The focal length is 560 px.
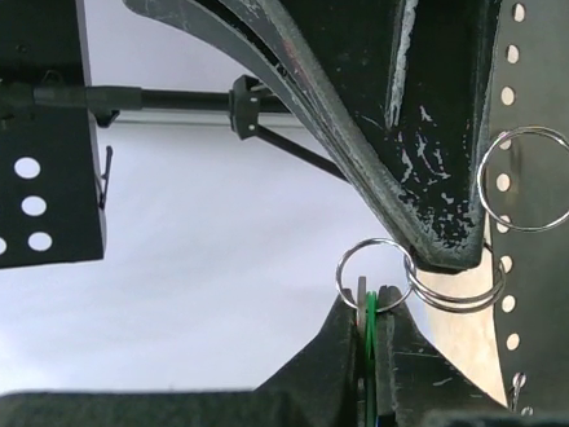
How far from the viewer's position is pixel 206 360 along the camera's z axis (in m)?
0.791

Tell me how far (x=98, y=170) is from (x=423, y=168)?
566 millimetres

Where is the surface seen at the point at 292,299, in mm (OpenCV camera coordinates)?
(15, 130, 854)

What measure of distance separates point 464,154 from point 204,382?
27.90 inches

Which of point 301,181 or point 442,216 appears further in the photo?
point 301,181

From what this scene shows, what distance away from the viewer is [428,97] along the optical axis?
126 mm

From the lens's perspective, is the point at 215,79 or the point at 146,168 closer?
the point at 215,79

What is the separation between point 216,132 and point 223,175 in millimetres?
91

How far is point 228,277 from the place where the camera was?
2.825ft

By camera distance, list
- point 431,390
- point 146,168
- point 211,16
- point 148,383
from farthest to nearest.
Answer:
1. point 146,168
2. point 148,383
3. point 211,16
4. point 431,390

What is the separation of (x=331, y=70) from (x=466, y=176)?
1.53 inches

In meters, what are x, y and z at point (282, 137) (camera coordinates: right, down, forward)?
(0.000, -0.078, 0.591)

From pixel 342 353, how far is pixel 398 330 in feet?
0.061

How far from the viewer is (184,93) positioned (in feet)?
1.882

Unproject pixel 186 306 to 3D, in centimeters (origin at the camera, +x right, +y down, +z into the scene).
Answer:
(-13.6, 13.3, 82.9)

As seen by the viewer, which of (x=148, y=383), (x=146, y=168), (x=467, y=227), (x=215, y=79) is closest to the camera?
(x=467, y=227)

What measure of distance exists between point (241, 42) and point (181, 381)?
27.06 inches

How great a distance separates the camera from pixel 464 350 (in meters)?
0.697

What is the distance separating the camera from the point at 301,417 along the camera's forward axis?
37mm

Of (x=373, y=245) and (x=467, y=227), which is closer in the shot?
(x=467, y=227)

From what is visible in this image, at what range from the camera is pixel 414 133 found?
12.5 centimetres

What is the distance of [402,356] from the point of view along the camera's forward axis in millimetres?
95

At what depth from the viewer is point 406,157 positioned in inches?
4.89
